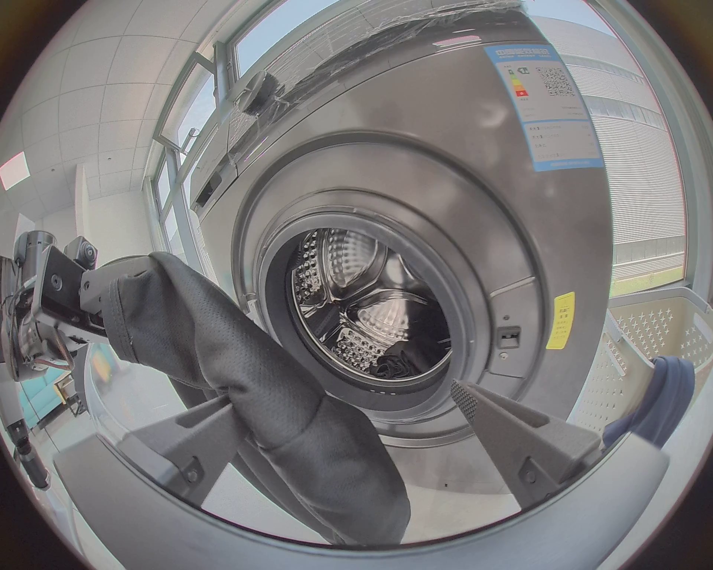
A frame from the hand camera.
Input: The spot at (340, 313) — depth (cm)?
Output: About 62.2 cm.
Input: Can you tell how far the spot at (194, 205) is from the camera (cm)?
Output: Roughly 30.2 cm from the viewpoint.
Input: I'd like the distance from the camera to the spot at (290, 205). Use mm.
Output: 212 mm.
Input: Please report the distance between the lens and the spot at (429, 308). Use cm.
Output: Close to 48.7 cm.
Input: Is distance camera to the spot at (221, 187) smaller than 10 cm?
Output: no
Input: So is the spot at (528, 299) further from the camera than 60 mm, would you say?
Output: yes
